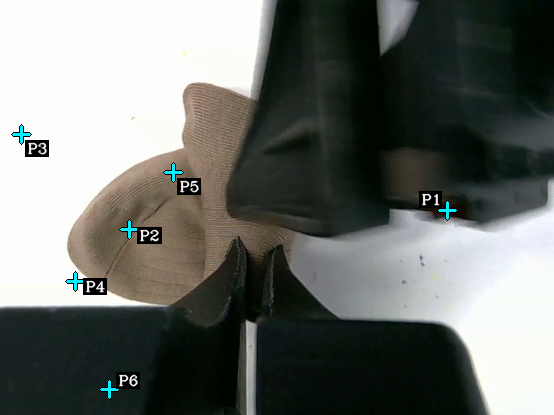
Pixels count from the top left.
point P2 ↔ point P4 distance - 0.037 m
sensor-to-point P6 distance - 0.029 m
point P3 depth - 0.161 m
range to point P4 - 0.161 m
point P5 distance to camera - 0.158 m
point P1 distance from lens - 0.071 m
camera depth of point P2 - 0.159 m
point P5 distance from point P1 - 0.122 m
